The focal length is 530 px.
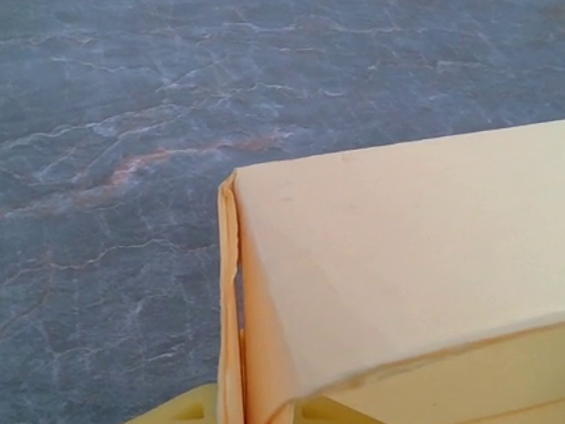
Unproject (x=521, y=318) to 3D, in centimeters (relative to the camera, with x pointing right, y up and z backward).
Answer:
(3.2, -1.4, -7.3)

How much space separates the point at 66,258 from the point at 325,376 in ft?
0.466

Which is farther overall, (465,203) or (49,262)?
(49,262)

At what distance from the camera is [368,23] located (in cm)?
35.1

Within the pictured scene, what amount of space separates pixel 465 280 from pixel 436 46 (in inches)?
12.10

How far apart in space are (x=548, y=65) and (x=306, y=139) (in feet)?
0.703

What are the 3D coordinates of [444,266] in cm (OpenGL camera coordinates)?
(2.4, -0.8, -7.9)

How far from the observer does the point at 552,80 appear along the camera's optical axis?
35.8cm

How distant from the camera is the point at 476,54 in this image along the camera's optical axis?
0.358 meters

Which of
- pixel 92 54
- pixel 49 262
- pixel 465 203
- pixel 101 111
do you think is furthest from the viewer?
pixel 92 54

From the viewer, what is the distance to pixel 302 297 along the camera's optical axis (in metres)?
0.073

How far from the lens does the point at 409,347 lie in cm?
6.8

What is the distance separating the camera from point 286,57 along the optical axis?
30.0 cm

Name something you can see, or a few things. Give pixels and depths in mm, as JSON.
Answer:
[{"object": "paper box", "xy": [457, 234], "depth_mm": 85}]

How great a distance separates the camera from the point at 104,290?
0.580 ft

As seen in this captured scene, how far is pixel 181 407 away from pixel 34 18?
0.256m

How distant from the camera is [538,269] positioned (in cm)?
8.0

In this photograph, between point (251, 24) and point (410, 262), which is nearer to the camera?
point (410, 262)
